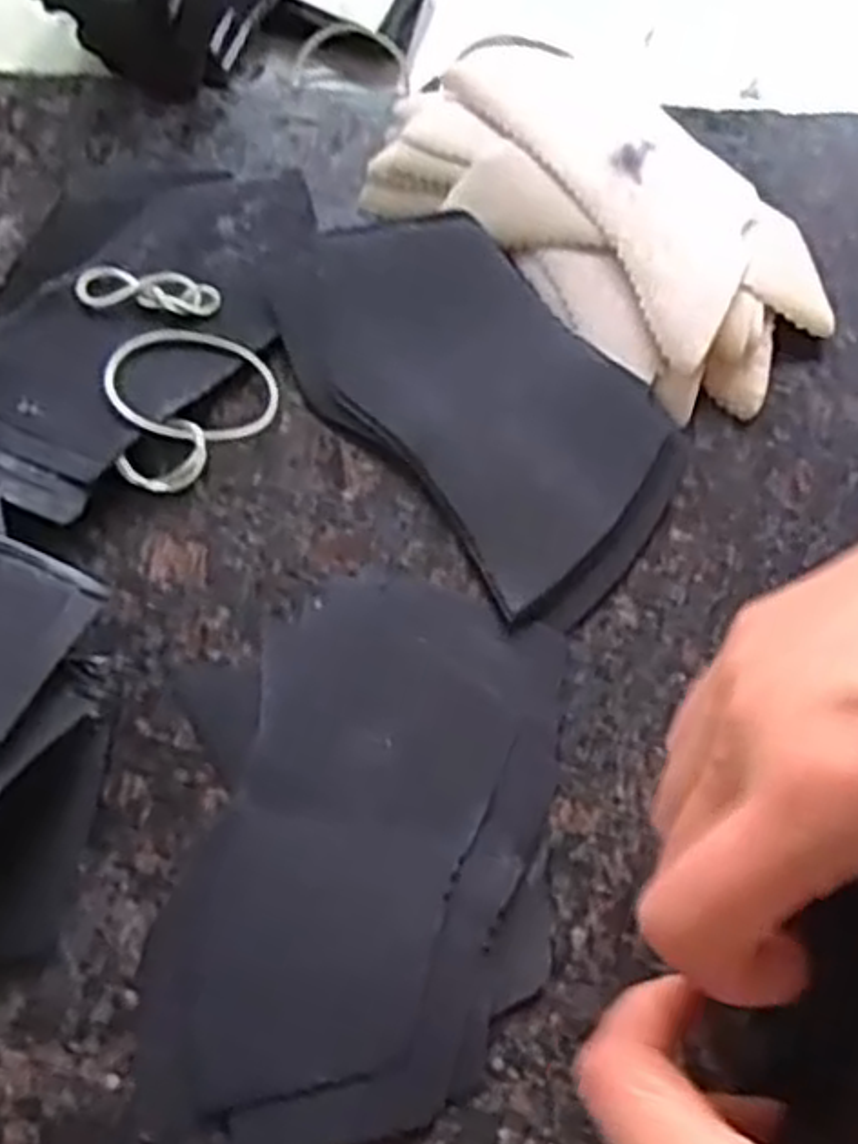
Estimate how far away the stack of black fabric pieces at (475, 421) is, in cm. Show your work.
Opposite edges: (322, 232), (628, 572)
Real size ≈ 14.3 cm
Size in the image = √((628 - 322)² + (572 - 232)²) = 457 px
Focal length ≈ 1160 px
Distance = focal length · real size / size in the image = 1160 · 14.3 / 457 = 36.3 cm
